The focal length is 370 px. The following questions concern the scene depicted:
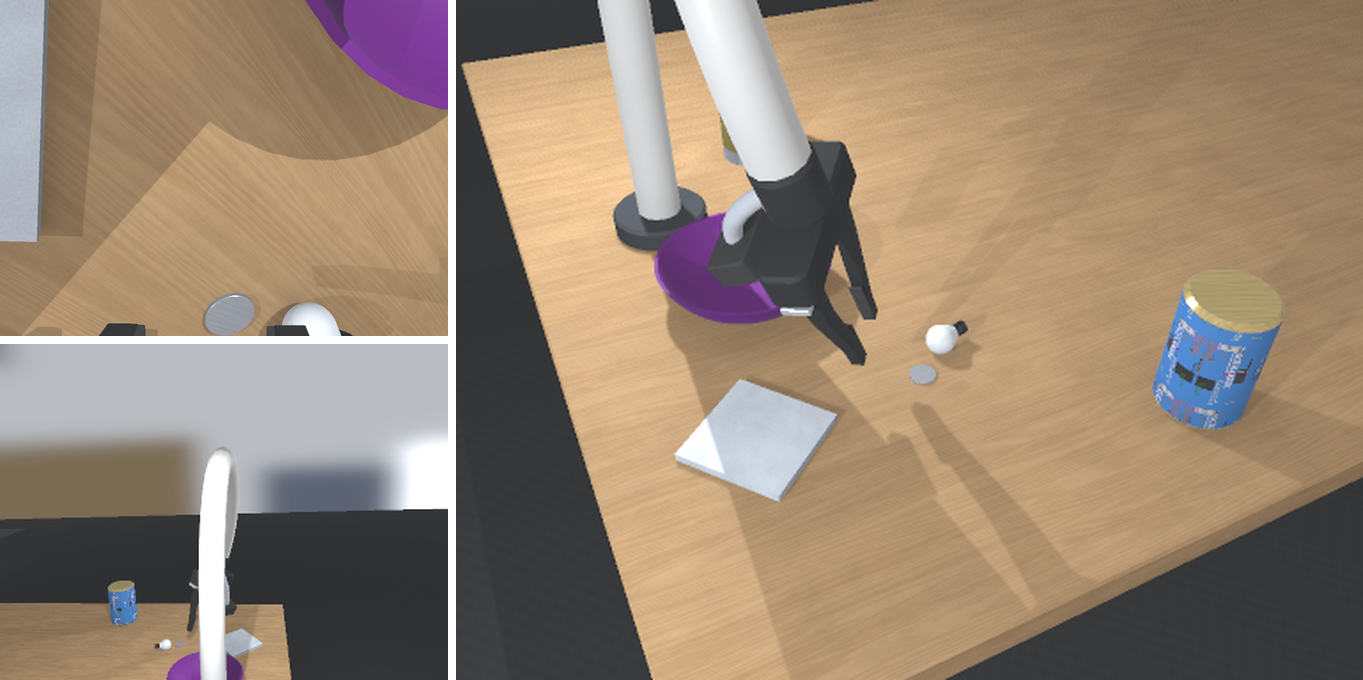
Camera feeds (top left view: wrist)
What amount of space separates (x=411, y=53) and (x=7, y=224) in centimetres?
13.4

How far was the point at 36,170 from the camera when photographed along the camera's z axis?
11.2 centimetres

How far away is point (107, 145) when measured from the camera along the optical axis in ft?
0.397

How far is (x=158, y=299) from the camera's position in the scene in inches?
5.96

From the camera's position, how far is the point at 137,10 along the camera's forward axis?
10.8 cm

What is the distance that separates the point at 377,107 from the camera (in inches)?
5.56

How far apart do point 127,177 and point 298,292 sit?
97mm

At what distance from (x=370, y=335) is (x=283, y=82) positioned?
152 millimetres

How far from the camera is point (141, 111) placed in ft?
0.391

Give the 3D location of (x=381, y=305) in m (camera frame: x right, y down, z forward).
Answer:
(0.083, 0.072, 0.190)

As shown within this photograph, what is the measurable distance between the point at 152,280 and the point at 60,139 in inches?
2.58

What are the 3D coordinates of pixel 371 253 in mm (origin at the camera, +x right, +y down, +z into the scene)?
(70, 41, 173)

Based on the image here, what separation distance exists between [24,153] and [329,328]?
0.440ft

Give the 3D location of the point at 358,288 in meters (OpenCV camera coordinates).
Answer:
(0.067, 0.060, 0.181)

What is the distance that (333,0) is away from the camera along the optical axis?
9.6 centimetres

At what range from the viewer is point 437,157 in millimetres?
159

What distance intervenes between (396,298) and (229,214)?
113 mm

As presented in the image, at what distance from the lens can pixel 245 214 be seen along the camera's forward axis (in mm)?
145
